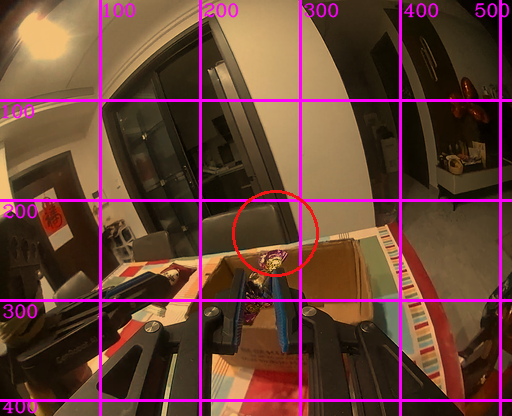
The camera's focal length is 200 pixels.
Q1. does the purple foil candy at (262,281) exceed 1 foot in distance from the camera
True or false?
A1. false

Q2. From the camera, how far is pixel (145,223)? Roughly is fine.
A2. around 6 feet

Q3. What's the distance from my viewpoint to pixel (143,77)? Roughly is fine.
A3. around 4 feet

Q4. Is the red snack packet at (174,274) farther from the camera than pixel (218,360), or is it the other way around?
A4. pixel (218,360)

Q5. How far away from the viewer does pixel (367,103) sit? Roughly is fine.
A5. around 9 feet

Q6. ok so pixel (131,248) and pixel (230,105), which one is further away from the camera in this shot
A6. pixel (131,248)

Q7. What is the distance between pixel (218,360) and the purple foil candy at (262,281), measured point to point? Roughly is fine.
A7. around 1 foot

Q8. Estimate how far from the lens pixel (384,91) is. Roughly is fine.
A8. around 7 feet

